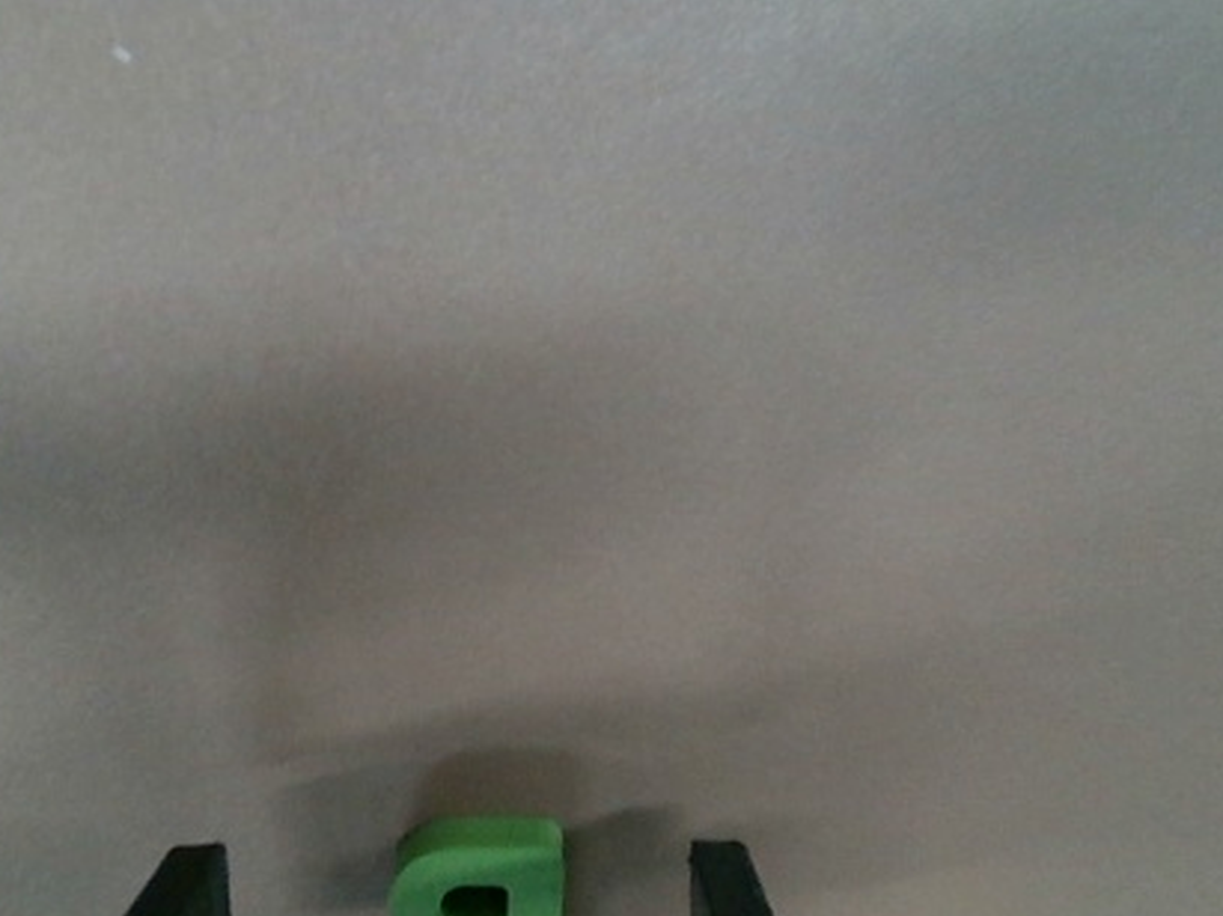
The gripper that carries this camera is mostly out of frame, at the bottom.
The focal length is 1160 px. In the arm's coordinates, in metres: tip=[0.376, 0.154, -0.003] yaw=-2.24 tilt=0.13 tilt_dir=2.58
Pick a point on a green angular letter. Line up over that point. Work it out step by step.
Green angular letter: at (477, 899)
Where the gripper would land: (458, 890)
Offset right in the image ≈ 0.003 m
Offset up in the image ≈ 0.001 m
Image right, in the arm's axes = (cos(yaw), sin(yaw)) = (cos(-2.24), sin(-2.24)) = (-0.620, -0.784)
Image up, in the arm's axes = (-sin(yaw), cos(yaw)) = (0.784, -0.620)
Move = offset right · image right + offset up · image up = 0.003 · (-0.620, -0.784) + 0.001 · (0.784, -0.620) = (-0.001, -0.003) m
Goal = tip + move = (0.376, 0.154) + (-0.001, -0.003) = (0.375, 0.151) m
Length of the move = √((-0.001)² + (-0.003)²) = 0.003 m
Lined up before the move (within 0.02 m)? 0.003 < 0.02, so yes
